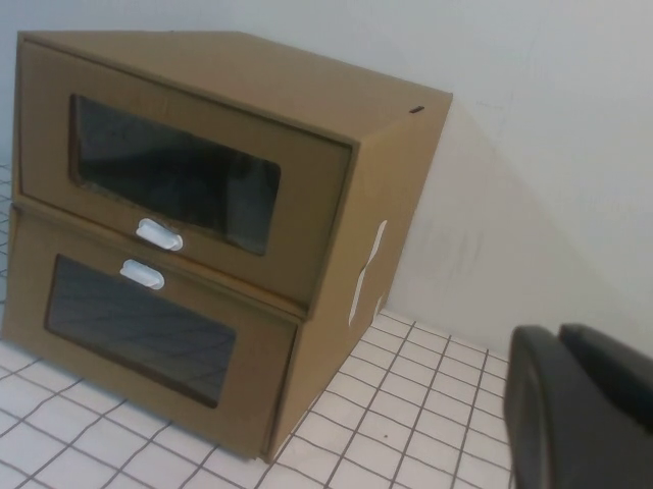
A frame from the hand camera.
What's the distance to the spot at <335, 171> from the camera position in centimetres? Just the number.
41.8
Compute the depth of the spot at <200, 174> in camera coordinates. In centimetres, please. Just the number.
45.7
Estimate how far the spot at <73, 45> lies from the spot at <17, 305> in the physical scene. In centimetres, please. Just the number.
23.8
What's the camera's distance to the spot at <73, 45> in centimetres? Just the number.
46.5
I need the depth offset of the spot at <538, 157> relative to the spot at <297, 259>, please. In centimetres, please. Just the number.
23.2
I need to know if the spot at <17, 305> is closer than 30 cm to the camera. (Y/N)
N.
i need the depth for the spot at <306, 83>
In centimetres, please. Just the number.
55.0
